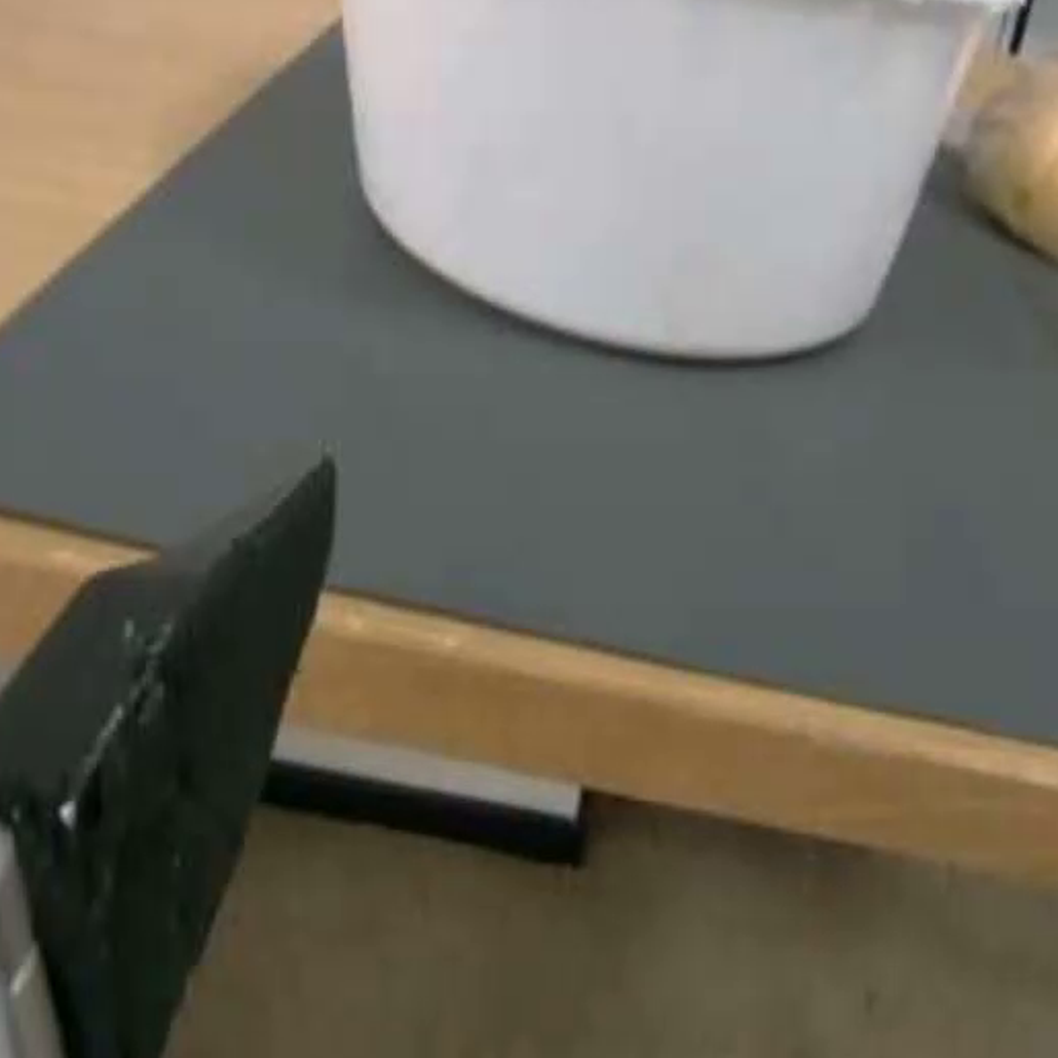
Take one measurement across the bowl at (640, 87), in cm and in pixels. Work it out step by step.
True span ~ 18.4 cm
Edge pixels: (342, 7), (931, 166)
Span in pixels = sqrt((931 - 342)**2 + (166 - 7)**2) = 610 px
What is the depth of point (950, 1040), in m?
1.142
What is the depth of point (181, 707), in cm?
9.1
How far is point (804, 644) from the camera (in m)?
0.228
